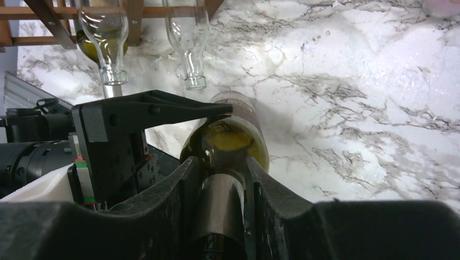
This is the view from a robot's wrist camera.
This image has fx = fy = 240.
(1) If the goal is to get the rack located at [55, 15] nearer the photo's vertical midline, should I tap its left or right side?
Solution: left
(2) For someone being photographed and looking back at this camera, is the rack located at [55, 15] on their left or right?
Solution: right
